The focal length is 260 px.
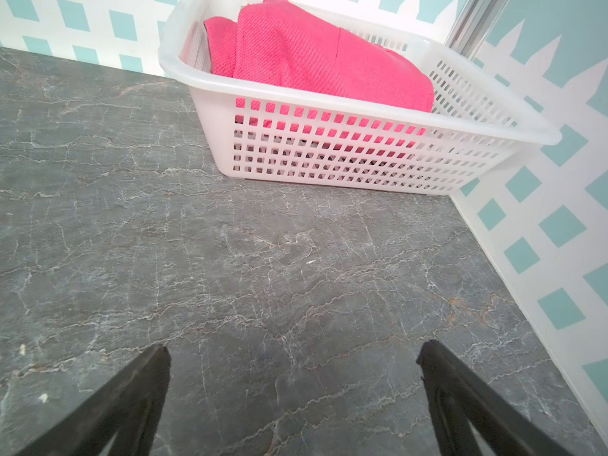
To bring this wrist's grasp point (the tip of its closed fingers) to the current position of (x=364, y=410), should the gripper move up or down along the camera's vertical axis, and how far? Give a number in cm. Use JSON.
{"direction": "down", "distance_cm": 5.8}

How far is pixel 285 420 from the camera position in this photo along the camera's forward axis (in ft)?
0.495

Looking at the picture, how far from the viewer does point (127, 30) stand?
345 millimetres

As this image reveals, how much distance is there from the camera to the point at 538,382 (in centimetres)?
20.8

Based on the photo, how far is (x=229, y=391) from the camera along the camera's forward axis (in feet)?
0.500

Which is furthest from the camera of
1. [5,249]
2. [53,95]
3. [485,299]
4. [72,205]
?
[53,95]

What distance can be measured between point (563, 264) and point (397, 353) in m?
0.216

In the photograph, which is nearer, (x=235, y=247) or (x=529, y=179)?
(x=235, y=247)

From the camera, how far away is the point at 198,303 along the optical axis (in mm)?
180

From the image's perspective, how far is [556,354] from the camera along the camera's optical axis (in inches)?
10.88

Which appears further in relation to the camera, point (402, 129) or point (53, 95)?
point (53, 95)

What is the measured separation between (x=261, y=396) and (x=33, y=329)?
141 millimetres

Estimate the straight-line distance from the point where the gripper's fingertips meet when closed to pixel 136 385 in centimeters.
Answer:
5.2

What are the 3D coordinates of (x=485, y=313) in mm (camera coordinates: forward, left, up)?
(238, -162, -71)

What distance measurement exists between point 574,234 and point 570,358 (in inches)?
4.48

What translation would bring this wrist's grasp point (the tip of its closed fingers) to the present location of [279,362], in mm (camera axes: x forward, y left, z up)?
(73, 13, -34)

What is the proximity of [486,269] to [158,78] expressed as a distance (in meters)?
0.490

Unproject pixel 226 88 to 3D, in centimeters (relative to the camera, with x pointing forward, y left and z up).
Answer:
(16.8, 5.2, 8.7)

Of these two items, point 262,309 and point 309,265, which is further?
point 309,265

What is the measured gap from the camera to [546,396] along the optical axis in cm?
20.2

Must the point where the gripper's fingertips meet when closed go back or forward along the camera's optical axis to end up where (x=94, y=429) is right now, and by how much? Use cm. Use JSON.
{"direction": "back", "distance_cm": 3.4}

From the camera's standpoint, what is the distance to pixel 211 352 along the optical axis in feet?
0.534

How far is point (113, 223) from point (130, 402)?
0.172 metres

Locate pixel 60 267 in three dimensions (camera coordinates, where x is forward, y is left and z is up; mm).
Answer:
(171, 170, -26)

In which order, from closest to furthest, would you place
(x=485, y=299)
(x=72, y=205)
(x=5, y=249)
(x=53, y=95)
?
(x=5, y=249) → (x=72, y=205) → (x=485, y=299) → (x=53, y=95)

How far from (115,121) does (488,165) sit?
1.368 ft

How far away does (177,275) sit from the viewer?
0.189m
